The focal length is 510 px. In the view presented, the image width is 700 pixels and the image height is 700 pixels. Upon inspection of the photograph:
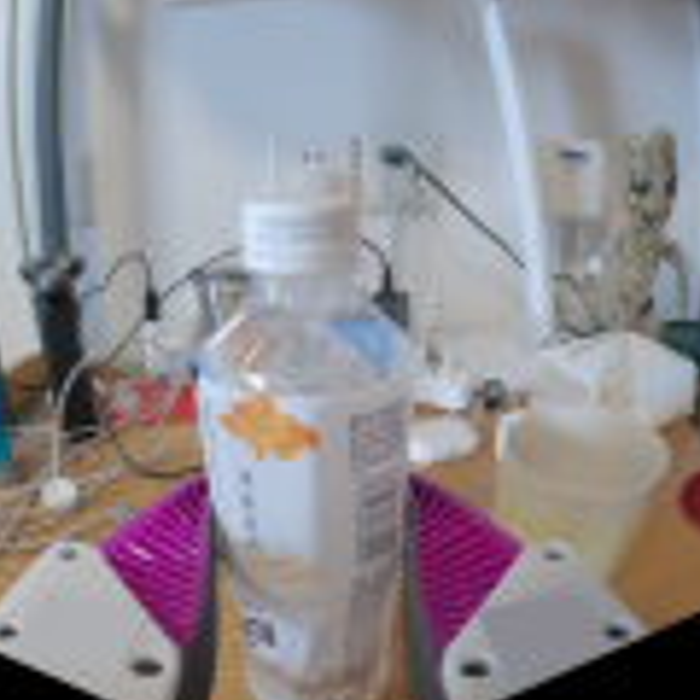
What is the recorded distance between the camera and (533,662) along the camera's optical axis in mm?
67

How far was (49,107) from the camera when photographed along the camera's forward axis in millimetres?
417

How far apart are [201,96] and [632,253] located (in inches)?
18.31

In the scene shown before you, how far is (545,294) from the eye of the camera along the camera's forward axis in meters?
0.488

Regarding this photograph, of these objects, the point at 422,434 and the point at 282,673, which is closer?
the point at 282,673

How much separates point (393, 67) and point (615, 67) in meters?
0.284

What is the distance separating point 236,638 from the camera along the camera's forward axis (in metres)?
0.224

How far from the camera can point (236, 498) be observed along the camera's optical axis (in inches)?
4.28

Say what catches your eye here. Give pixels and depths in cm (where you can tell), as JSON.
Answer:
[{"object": "white wall", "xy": [207, 61], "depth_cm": 45.4}, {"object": "desk", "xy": [2, 557], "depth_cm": 24.4}, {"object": "clear plastic water bottle", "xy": [312, 498]}]

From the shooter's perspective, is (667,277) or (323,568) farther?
(667,277)

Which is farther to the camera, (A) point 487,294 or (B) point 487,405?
(A) point 487,294

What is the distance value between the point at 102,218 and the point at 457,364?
409 millimetres

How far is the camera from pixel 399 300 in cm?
45.6

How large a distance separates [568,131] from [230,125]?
0.380 m

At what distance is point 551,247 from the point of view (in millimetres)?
540

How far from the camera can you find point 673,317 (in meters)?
0.584

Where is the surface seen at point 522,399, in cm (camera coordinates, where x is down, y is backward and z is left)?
(4.8, -43.7, -15.3)

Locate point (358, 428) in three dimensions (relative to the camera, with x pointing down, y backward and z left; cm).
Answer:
(1.6, -10.1, -0.2)
